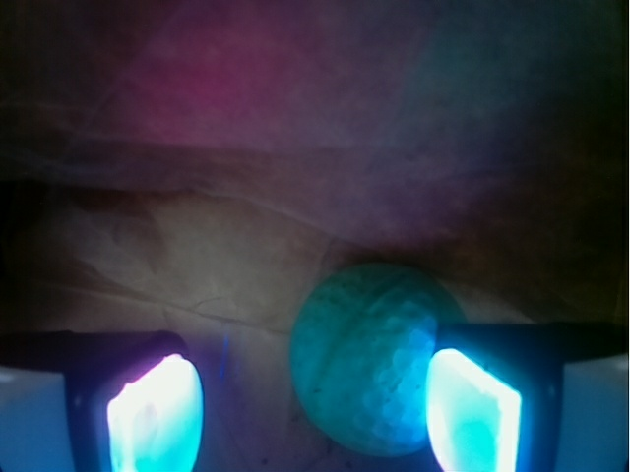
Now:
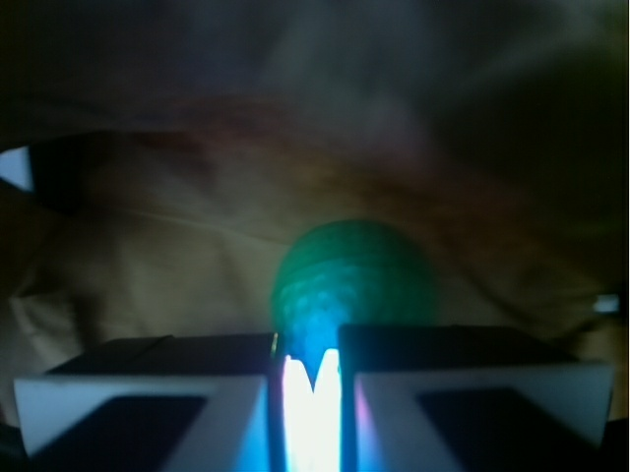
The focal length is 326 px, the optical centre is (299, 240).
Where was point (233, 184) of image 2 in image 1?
[190, 255]
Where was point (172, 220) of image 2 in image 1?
[112, 297]
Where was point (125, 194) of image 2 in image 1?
[54, 264]
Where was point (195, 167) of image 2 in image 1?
[143, 234]
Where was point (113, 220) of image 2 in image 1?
[37, 296]
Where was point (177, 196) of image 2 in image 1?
[119, 268]
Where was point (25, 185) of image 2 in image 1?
out of view
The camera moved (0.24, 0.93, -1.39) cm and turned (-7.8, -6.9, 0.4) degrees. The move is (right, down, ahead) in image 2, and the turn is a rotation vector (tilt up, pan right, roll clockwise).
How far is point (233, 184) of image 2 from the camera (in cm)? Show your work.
In image 1: (190, 255)
Lens distortion: small
Without the rotation = (190, 255) rotated by (7.8, 6.9, -0.4) degrees = (232, 211)
Disparity in y = 211 - 184 = 27 px
Pixels from centre = 211 - 240 = -29 px
Depth = (focal length * move down - pixels from centre * move ahead) / disparity = (326 * 0.93 - (-29) * (-1.39)) / 27 = (303.18 - 40.31) / 27 = 262.87 / 27 = 9.7 cm
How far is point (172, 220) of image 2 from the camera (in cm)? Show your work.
In image 1: (112, 297)
Lens distortion: small
Without the rotation = (112, 297) rotated by (7.8, 6.9, -0.4) degrees = (163, 251)
Disparity in y = 251 - 220 = 31 px
Pixels from centre = 251 - 240 = 11 px
Depth = (focal length * move down - pixels from centre * move ahead) / disparity = (326 * 0.93 - 11 * (-1.39)) / 31 = (303.18 - (-15.29)) / 31 = 318.47 / 31 = 10.3 cm
